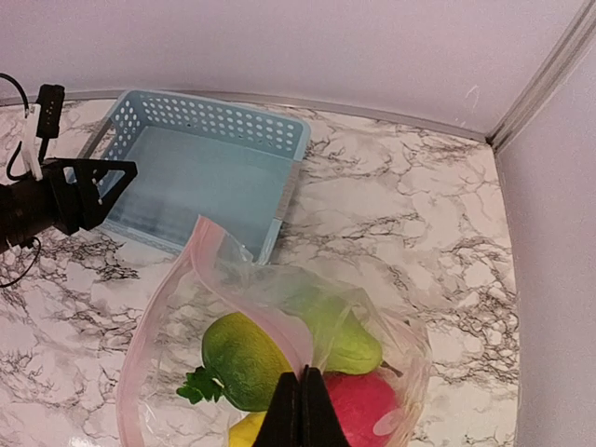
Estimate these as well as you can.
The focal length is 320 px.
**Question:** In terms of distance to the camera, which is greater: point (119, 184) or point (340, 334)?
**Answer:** Point (119, 184).

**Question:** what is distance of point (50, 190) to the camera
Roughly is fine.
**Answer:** 245 mm.

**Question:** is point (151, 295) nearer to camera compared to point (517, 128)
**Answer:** Yes.

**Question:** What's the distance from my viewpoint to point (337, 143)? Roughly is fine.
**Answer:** 498 mm.

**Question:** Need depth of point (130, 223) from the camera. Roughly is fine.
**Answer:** 419 mm.

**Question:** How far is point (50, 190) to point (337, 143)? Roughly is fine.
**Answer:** 405 mm.

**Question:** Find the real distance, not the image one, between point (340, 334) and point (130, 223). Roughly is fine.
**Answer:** 339 mm.

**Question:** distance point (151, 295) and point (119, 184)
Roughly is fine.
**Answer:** 161 mm.

